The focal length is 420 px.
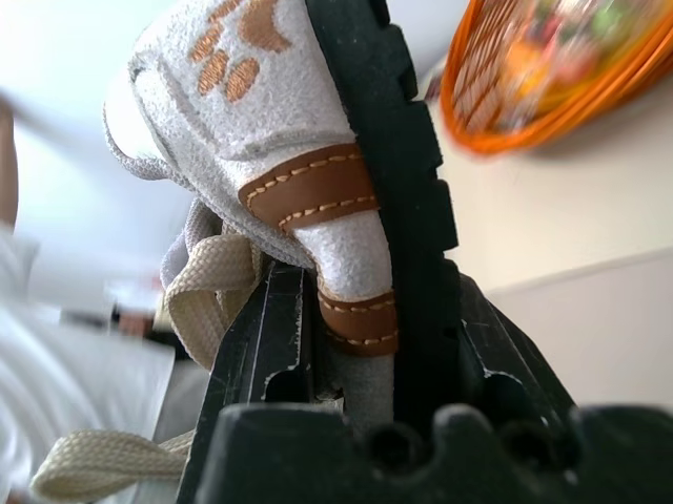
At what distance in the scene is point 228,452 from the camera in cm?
5.3

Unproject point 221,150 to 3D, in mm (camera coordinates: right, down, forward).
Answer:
(-17, -15, 63)

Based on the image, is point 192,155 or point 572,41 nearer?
point 192,155

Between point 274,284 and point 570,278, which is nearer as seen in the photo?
point 274,284

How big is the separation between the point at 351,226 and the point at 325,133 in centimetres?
1.4

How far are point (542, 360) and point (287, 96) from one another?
56 millimetres

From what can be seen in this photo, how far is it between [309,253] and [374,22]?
36 millimetres

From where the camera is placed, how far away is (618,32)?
0.915 feet

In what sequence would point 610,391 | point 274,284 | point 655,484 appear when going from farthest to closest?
point 610,391 > point 274,284 > point 655,484

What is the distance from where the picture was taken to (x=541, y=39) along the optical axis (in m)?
0.34

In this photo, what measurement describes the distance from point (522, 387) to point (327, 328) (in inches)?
1.20

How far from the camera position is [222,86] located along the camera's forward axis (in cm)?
6.2

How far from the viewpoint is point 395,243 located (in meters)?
0.07

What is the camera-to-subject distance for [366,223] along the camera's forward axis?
0.06 meters

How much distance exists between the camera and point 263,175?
0.06 meters

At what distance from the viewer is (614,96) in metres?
0.25

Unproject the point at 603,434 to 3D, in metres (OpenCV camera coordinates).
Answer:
(0.037, 0.025, 0.056)

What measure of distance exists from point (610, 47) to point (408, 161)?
310 mm

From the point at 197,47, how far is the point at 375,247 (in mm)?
41

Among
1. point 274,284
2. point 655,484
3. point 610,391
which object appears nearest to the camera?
point 655,484

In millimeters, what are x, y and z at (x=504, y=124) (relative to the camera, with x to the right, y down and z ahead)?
(147, -108, 355)

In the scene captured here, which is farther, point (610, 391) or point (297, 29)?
point (610, 391)

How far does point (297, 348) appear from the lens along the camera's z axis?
0.06 m
